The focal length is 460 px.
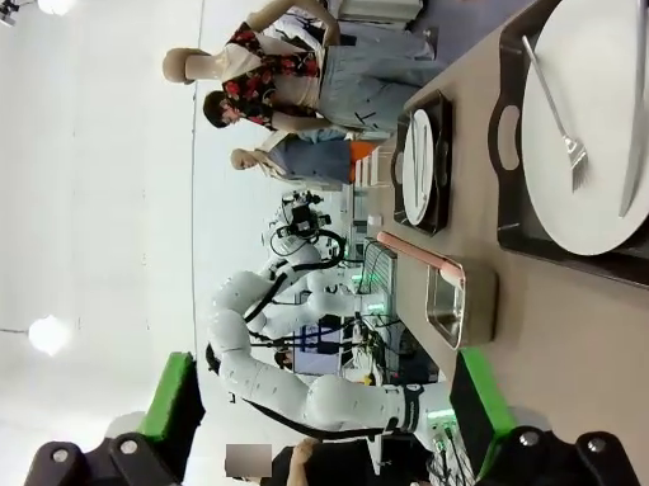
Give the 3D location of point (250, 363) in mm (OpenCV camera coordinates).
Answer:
(-194, 316, 1172)

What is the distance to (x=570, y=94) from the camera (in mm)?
424

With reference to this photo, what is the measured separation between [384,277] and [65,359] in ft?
15.056

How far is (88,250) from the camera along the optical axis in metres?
4.973

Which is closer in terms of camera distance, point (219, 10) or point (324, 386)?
point (324, 386)

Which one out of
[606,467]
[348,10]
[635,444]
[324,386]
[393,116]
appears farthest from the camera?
[348,10]

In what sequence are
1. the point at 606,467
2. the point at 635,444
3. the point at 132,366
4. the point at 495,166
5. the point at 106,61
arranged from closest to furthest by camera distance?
the point at 606,467
the point at 635,444
the point at 495,166
the point at 106,61
the point at 132,366

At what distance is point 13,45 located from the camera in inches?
176.74

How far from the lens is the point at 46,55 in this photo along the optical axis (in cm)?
461.0

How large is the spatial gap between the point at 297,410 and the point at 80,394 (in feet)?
15.984

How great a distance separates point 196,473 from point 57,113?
14.095 ft

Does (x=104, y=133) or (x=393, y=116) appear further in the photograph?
(x=104, y=133)

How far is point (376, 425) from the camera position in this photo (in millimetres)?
1095

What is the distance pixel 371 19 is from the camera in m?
4.064

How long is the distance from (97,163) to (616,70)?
5464mm

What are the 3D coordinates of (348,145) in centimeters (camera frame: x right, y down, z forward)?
(17.2, -70.2, 325.9)

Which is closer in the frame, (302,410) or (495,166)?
(495,166)

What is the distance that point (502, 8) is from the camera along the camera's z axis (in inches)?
90.78

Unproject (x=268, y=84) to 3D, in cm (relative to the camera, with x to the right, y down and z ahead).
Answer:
(-19.8, -55.7, 154.9)

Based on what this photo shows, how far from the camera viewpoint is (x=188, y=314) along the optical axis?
5.218 meters

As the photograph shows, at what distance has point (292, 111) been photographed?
1.647m

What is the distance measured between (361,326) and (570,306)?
91.49 inches

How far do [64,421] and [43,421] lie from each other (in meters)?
0.249
